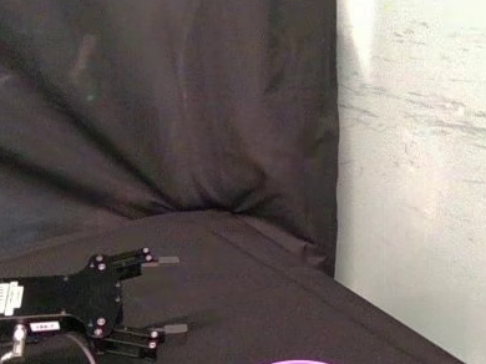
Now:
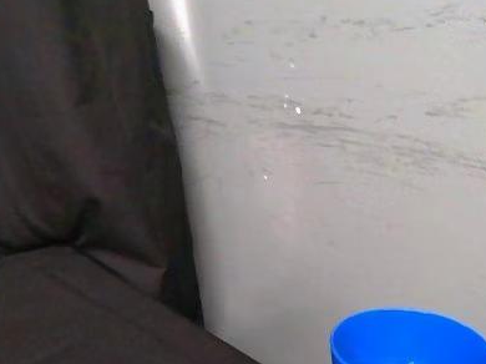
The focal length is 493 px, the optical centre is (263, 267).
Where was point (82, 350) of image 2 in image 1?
[259, 300]
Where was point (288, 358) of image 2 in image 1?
hidden
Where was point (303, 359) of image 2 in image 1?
hidden
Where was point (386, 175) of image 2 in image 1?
out of view
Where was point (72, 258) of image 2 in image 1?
[231, 221]
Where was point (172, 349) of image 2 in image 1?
[338, 310]
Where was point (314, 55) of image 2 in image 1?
out of view
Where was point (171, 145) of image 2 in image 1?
[329, 130]
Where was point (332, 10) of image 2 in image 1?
out of view
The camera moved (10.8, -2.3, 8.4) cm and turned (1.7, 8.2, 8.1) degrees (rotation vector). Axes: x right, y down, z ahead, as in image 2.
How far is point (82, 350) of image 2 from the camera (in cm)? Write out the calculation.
In image 1: (259, 300)
Lens distortion: small
Corrected for the turn = (259, 300) rotated by (-1.7, -8.2, -8.1) degrees = (194, 320)
Disparity in x = 194 - 82 = 112 px
Pixels from centre = 194 - 263 = -69 px
Depth = (focal length · move right - pixels from centre · move ahead) / disparity = (493 · 10.8 - (-69) · 8.4) / 112 = (5324.4 - (-579.6)) / 112 = 5904 / 112 = 52.7 cm
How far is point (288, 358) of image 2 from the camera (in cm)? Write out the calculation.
In image 1: hidden, so can't triangulate
Depth by eye ≈ 95.4 cm
